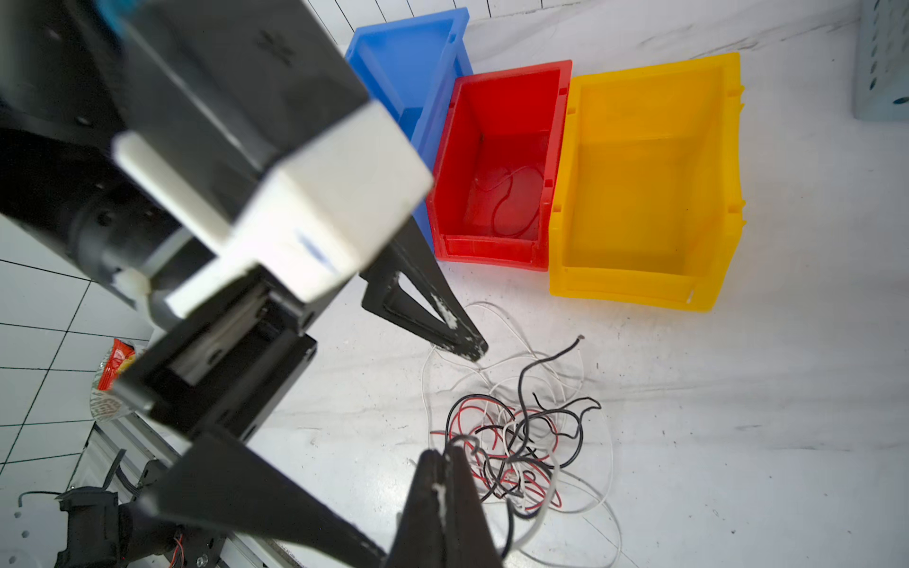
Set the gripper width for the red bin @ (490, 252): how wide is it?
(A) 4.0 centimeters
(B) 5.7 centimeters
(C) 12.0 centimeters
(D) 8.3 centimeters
C
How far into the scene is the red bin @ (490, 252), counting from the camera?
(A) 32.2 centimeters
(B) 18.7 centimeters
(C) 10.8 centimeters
A
